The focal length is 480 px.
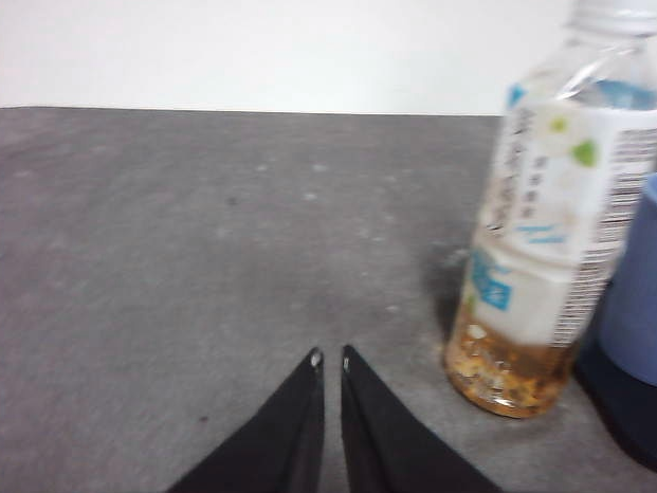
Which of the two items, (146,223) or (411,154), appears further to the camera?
(411,154)

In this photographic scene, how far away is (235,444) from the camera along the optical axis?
0.259ft

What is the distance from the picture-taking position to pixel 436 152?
1.985 feet

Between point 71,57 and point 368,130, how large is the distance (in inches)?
15.58

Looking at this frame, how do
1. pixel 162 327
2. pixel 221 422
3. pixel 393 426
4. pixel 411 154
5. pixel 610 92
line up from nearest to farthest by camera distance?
pixel 393 426 → pixel 610 92 → pixel 221 422 → pixel 162 327 → pixel 411 154

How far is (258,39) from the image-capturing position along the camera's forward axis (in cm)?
64.0

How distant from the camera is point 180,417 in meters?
0.26

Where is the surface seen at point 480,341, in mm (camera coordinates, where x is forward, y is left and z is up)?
(256, -81, -51)

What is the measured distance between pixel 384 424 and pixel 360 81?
2.176 feet

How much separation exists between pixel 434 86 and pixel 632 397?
1.771ft

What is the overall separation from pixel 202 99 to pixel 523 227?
1.853ft

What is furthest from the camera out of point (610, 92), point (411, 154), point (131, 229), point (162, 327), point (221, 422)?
point (411, 154)

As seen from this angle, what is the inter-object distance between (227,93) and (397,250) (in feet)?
1.30

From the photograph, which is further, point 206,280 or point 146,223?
point 146,223

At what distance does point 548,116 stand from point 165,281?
27.5 cm

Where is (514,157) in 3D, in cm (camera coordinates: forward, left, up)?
(20.4, -7.9, 3.8)

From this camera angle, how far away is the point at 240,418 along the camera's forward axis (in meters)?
0.26

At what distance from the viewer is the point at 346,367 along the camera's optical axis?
108 mm

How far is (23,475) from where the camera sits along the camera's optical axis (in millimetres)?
226

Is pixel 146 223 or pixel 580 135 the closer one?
pixel 580 135

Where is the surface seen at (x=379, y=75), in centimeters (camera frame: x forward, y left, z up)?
(68.8, -7.3, 24.5)

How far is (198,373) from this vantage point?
283 mm

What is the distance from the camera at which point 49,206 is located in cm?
43.5
